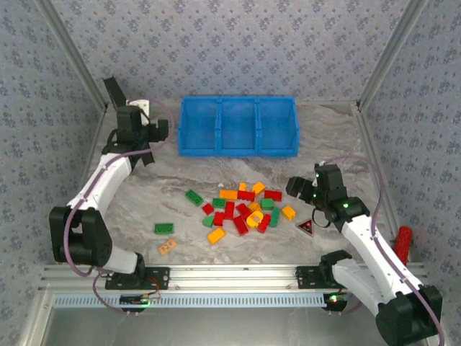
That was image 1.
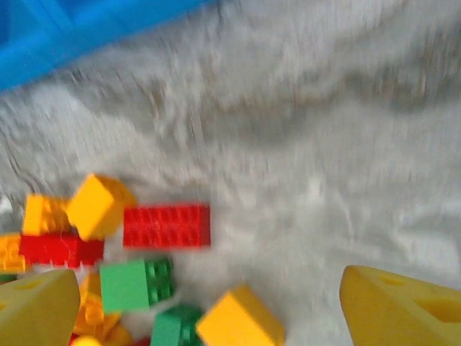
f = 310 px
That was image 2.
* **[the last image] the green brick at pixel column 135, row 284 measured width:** 3.2 centimeters
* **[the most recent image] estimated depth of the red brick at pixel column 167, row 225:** 21.8 centimeters
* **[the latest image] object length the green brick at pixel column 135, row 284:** 5.1 centimeters
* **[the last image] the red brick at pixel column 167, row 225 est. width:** 3.0 centimeters
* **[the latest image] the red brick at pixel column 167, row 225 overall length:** 6.5 centimeters
